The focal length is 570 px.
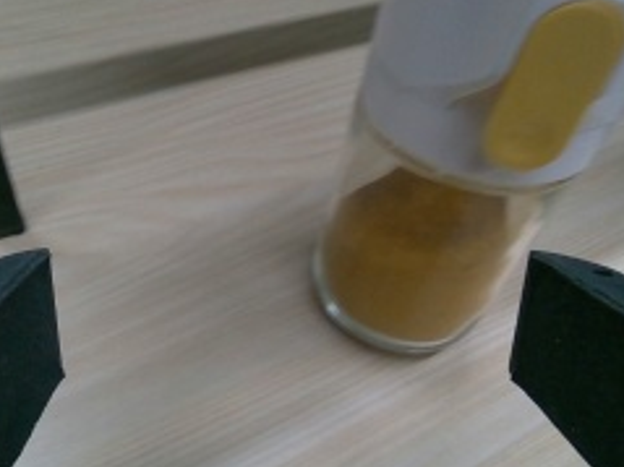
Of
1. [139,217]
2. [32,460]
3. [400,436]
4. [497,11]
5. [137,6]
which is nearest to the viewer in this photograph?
[497,11]

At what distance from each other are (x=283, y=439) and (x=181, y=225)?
0.315 feet

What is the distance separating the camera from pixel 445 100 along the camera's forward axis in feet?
0.458

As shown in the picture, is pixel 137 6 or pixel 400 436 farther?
pixel 137 6

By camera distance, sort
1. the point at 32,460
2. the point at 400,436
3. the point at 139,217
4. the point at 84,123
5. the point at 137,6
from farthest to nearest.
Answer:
the point at 137,6 → the point at 84,123 → the point at 139,217 → the point at 400,436 → the point at 32,460

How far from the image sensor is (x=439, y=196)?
0.155 meters

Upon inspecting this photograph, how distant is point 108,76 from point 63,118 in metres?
0.043

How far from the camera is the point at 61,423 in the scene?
0.156 metres

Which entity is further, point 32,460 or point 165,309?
point 165,309

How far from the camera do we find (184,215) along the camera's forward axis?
227 mm

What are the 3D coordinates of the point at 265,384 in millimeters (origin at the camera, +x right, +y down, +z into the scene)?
(-15, 49, 180)

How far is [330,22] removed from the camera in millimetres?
372

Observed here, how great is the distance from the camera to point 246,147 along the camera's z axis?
0.867 ft

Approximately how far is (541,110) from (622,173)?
19.6cm

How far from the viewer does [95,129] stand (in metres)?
0.254

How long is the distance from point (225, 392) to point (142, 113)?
0.504ft

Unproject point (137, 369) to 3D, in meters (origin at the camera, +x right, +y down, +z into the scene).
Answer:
(-0.056, 0.043, 0.174)

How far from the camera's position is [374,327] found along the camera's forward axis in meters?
0.191

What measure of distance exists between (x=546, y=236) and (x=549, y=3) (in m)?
0.154

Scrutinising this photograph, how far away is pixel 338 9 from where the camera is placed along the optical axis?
0.390 metres

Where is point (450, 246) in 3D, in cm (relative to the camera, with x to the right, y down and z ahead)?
(3.8, 0.4, 16.4)

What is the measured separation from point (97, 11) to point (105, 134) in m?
0.126

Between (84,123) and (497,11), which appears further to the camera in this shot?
(84,123)
